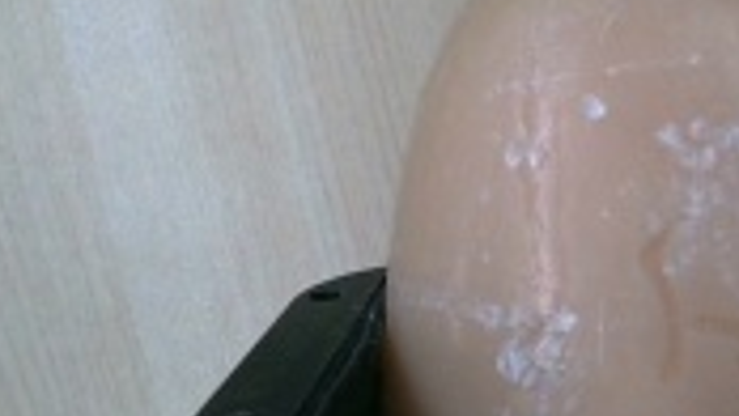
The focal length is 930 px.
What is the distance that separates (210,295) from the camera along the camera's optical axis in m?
0.17

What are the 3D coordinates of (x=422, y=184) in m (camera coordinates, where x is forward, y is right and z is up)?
(0.079, 0.005, 0.002)

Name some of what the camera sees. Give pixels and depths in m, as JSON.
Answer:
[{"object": "soap", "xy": [677, 371], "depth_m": 0.064}]

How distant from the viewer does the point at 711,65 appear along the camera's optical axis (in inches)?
2.67

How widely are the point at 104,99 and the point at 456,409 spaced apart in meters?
0.12

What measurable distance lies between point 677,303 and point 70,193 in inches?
5.28

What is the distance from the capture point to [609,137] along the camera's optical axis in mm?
69

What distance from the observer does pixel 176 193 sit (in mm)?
174

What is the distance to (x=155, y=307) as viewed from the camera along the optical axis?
17.2cm

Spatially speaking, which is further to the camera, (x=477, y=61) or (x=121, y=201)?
(x=121, y=201)

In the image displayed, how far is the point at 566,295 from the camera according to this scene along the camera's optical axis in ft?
0.22

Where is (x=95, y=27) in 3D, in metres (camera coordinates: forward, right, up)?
(0.180, -0.047, 0.032)

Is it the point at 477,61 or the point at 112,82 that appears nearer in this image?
the point at 477,61

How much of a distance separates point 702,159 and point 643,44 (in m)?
0.01

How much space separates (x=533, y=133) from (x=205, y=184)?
0.11 meters

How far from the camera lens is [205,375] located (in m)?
0.17

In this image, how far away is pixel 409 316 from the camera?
0.08 m
